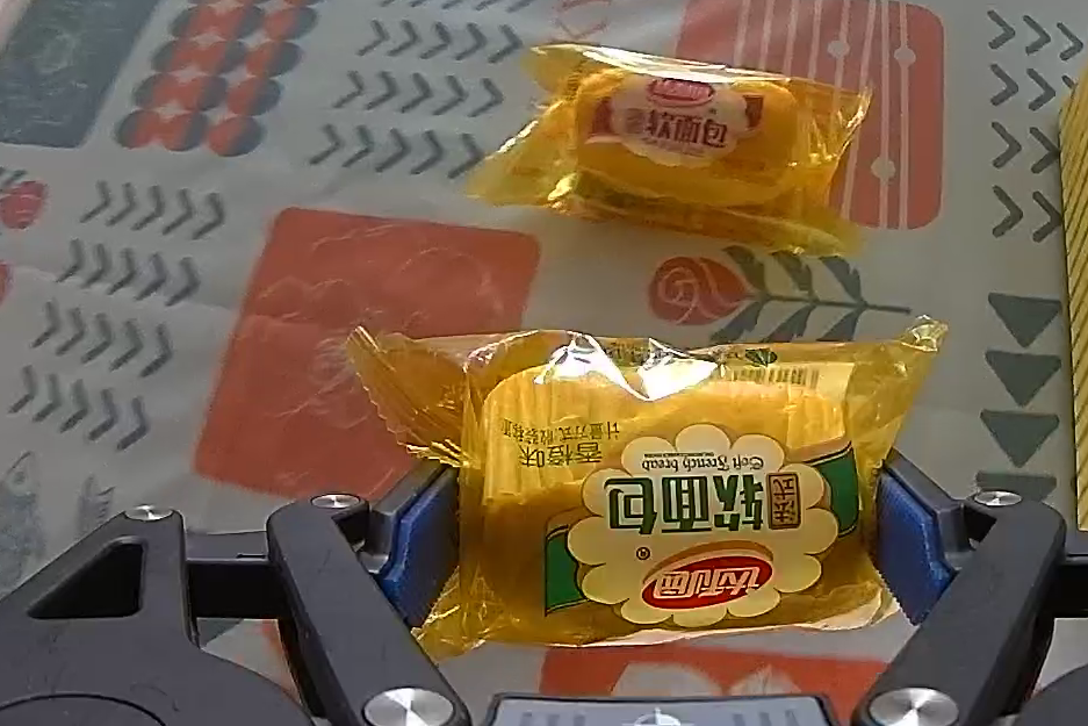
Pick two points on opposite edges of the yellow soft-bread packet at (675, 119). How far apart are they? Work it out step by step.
Actual size ≈ 5.2 cm
Endpoints: (659, 226), (685, 61)
Size in the image = √((685 − 659)² + (226 − 61)²) = 167 px
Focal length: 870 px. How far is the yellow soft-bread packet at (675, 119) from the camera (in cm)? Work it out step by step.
Depth = focal length × actual size / size in the image = 870 × 5.2 / 167 = 27.1 cm
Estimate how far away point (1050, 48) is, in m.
0.312
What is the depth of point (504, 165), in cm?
26.0
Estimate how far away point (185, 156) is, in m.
0.302
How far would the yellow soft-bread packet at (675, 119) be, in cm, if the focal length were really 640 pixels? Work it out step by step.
Depth = focal length × actual size / size in the image = 640 × 5.2 / 167 = 19.9 cm
